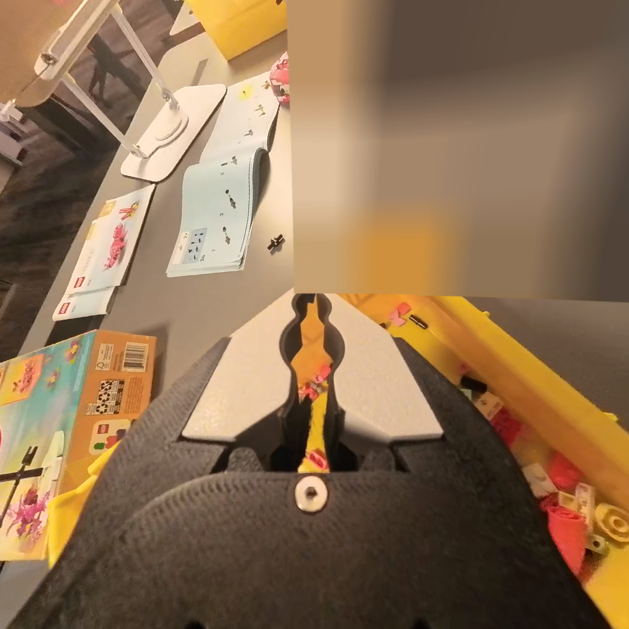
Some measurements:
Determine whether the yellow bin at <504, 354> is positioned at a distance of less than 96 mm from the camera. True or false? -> False.
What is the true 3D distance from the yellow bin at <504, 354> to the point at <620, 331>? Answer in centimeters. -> 10.2 cm.
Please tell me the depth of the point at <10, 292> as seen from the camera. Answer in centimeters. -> 200.9 cm.
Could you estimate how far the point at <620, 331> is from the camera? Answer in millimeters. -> 180 mm.
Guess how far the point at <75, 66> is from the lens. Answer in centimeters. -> 325.4 cm.
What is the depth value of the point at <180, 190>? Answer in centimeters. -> 42.8 cm.
